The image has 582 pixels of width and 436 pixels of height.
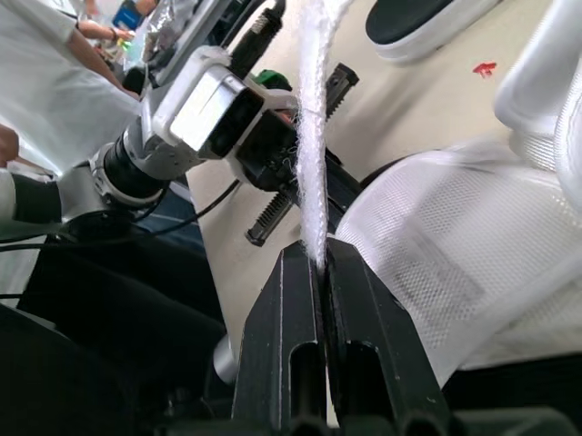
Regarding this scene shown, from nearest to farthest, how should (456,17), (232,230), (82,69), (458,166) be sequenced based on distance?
(458,166)
(456,17)
(232,230)
(82,69)

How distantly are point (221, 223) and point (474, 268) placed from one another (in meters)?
0.283

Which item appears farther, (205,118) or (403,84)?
(403,84)

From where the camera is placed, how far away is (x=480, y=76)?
0.229 metres

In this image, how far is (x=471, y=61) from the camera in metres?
0.239

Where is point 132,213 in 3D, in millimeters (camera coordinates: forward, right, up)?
(342, -154, 7)

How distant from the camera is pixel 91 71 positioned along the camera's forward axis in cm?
115.1

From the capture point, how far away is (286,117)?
19.6cm

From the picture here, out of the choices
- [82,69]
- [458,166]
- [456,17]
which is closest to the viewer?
[458,166]

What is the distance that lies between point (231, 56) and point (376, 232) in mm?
109

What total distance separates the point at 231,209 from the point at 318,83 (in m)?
0.298

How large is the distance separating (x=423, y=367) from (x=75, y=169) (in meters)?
0.358

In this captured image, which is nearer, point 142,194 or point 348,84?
point 348,84

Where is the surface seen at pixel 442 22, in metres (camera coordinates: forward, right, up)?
(0.254, 0.109, 0.144)

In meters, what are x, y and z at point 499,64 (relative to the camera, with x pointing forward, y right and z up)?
(0.223, 0.132, 0.100)

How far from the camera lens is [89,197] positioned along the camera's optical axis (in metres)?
0.317

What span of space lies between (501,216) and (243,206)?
25.8 cm

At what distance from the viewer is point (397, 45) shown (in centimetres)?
27.9

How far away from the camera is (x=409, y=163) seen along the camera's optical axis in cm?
18.1

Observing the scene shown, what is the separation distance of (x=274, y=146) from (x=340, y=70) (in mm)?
56

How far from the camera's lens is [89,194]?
31.8 centimetres

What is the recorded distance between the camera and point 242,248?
1.076ft

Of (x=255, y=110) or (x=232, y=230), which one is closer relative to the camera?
(x=255, y=110)
